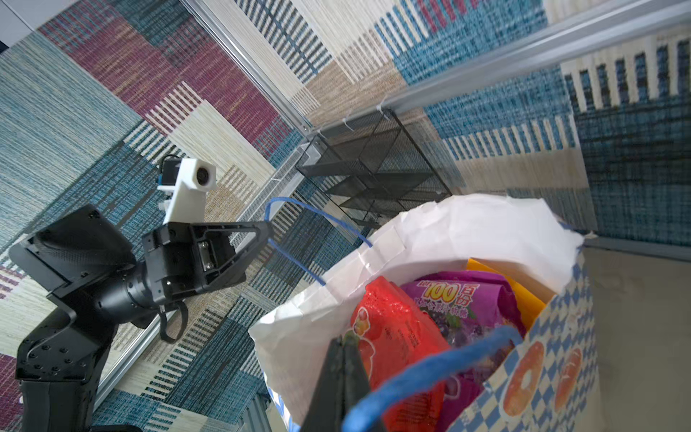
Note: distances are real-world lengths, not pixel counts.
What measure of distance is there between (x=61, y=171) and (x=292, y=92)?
556 mm

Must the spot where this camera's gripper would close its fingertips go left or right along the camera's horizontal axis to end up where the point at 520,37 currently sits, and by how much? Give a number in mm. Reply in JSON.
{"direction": "right", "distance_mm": 230}

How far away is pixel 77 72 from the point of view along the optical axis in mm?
533

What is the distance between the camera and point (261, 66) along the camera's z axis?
2.273 feet

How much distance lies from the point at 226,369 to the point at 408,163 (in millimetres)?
799

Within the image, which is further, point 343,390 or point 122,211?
point 122,211

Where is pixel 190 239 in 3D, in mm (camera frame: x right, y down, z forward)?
(-152, 24, 244)

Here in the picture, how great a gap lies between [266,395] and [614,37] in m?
1.050

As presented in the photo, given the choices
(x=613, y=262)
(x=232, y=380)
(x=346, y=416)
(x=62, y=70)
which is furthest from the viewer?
(x=232, y=380)

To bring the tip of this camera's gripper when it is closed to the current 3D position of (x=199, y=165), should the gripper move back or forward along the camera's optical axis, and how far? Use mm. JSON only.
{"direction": "forward", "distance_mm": 179}

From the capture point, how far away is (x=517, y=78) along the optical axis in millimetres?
352

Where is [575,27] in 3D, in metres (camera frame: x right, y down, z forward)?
(0.230, -0.171, 0.238)

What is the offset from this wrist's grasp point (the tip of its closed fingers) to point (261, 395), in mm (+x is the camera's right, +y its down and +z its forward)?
(-264, 515, 710)

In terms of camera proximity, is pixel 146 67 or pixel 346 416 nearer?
pixel 346 416

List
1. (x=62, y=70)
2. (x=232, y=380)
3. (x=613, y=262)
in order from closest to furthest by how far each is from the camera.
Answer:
(x=613, y=262) → (x=62, y=70) → (x=232, y=380)

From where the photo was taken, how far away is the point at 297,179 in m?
0.727

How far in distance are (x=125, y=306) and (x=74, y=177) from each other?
19.70 inches

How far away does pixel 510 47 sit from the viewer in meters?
0.292

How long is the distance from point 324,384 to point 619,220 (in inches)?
23.78

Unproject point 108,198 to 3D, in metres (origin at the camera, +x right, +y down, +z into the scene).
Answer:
(-0.554, -0.032, 0.578)

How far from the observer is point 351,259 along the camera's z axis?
9.97 inches

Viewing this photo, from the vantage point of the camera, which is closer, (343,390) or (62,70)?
(343,390)

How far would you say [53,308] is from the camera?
24.8 centimetres

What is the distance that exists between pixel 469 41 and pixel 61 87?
0.806m

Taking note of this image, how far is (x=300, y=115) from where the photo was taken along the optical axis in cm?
77.7

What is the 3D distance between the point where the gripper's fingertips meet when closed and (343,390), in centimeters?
2.7

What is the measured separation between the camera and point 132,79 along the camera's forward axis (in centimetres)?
58.2
